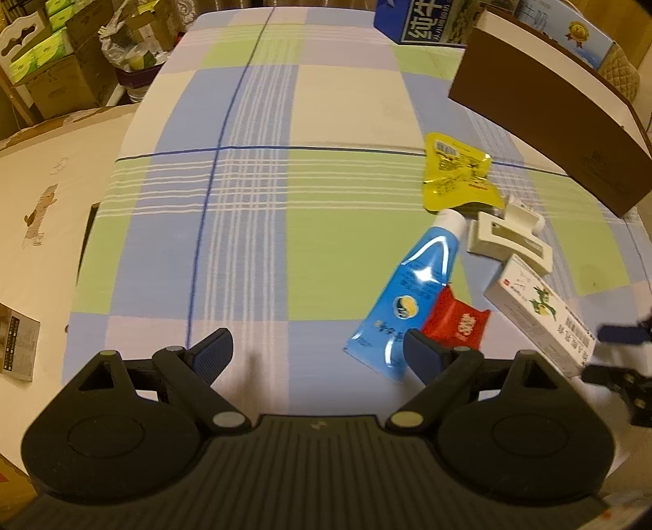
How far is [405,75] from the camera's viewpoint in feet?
1.199

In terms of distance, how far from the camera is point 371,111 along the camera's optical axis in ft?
1.054

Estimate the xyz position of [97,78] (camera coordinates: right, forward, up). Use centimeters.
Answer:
(-77.2, 70.4, 62.9)

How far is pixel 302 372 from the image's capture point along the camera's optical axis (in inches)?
7.68

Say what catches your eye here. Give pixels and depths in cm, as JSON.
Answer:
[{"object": "white cap", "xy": [450, 222], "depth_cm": 22.6}, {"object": "crinkly yellow foil packet", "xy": [456, 175], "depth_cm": 26.6}]

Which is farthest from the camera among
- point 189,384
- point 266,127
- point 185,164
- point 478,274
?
point 266,127

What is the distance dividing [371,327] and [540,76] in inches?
13.85

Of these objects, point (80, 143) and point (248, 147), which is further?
point (80, 143)

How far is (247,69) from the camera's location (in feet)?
1.146

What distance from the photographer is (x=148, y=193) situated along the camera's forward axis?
10.03 inches

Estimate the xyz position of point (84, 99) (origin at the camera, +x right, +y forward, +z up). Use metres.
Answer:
(-0.810, 0.701, 0.552)

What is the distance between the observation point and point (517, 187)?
29.1cm

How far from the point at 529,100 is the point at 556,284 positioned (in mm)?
231

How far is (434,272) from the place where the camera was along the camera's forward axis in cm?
21.5

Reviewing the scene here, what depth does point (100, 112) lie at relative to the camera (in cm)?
71.4

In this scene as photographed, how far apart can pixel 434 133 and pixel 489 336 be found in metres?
0.223

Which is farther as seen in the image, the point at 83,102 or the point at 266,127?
the point at 83,102

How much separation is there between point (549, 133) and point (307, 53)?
1.178 feet
